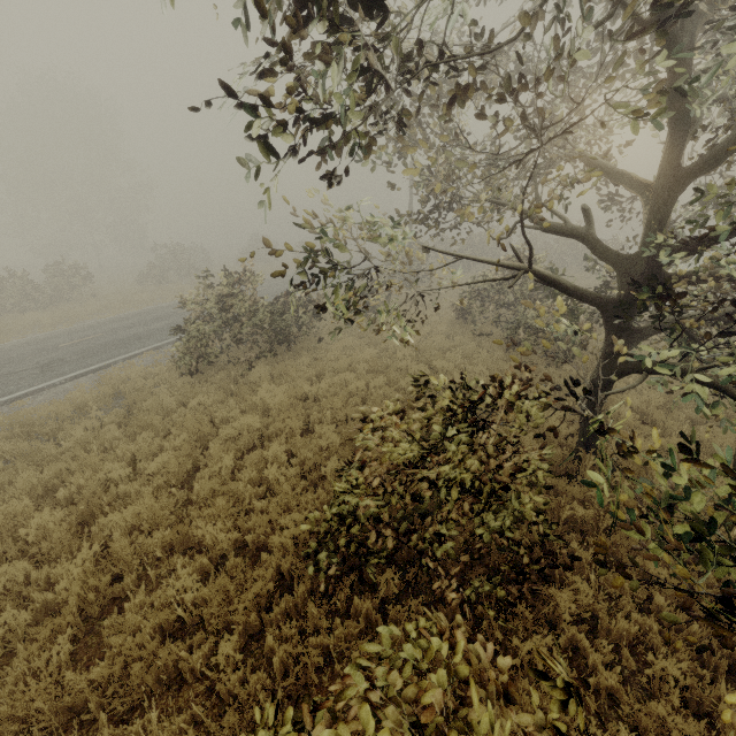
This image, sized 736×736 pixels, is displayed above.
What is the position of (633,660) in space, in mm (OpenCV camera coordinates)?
(2867, 3166, 3980)

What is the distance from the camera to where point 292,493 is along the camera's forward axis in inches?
251

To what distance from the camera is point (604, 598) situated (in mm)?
4891

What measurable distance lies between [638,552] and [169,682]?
6.24 m

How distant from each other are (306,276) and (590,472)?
12.0 ft

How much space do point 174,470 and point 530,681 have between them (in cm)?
658

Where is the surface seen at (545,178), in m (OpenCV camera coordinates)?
(1.82, -1.93, 3.76)

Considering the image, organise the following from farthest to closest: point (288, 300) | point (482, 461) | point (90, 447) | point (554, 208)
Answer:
point (288, 300), point (90, 447), point (554, 208), point (482, 461)

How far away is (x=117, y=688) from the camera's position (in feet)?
12.6

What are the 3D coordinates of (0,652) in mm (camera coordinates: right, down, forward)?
(-4579, 3547, 4586)

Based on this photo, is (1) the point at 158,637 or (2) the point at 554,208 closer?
(1) the point at 158,637

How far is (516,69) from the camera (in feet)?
27.0

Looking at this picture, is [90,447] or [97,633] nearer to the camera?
[97,633]

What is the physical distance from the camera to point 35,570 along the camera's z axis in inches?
206

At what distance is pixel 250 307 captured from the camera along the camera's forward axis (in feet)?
38.5

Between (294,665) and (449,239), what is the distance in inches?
1344

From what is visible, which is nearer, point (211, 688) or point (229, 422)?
point (211, 688)

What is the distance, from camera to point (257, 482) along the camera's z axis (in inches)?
285

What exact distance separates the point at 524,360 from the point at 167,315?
1758cm

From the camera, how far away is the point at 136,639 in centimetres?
412

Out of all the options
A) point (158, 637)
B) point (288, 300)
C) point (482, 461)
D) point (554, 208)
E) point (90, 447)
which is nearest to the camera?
point (482, 461)

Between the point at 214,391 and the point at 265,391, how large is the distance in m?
1.86

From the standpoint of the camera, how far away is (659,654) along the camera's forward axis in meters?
4.14
